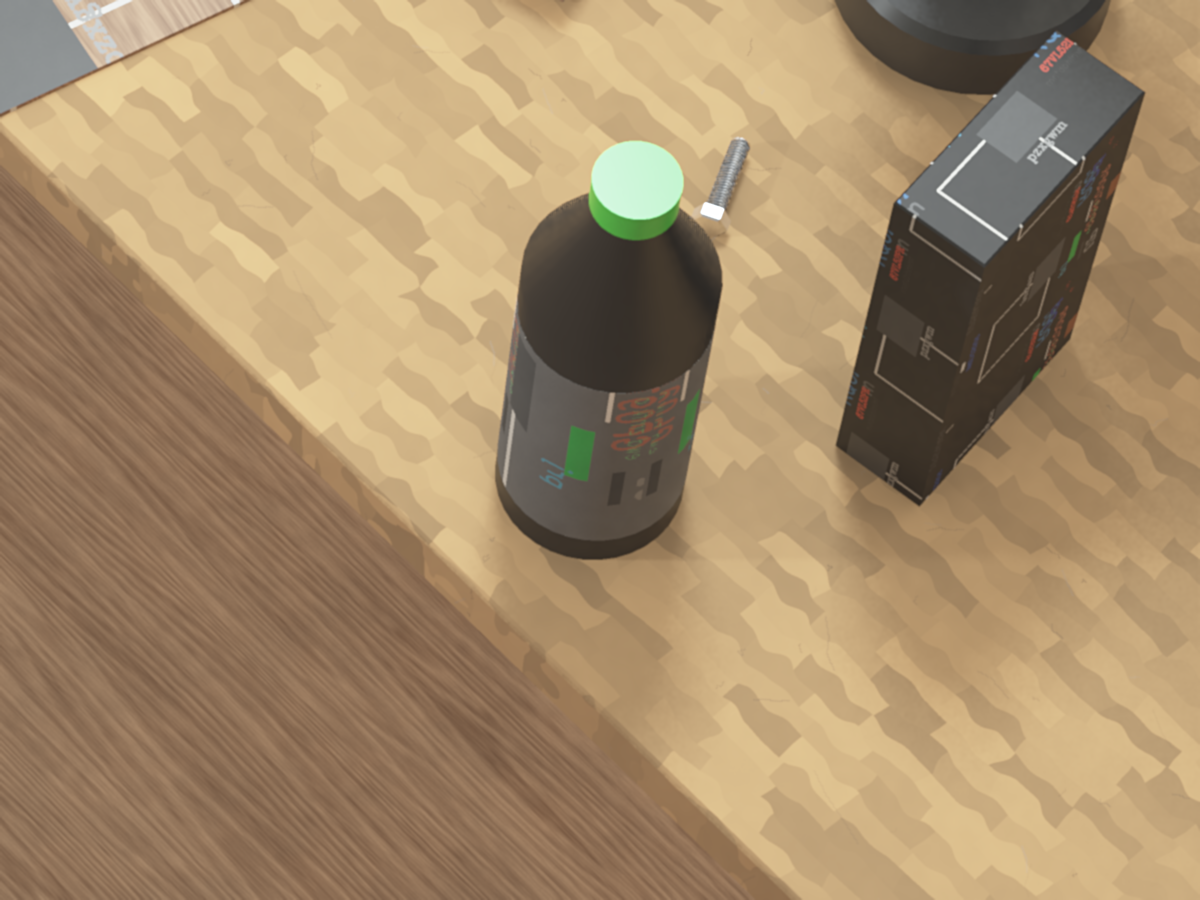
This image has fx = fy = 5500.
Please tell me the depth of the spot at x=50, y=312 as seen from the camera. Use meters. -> approx. 2.84 m
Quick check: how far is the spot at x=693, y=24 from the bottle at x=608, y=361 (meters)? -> approx. 0.27 m
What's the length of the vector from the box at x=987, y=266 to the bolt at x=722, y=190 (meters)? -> approx. 0.21 m
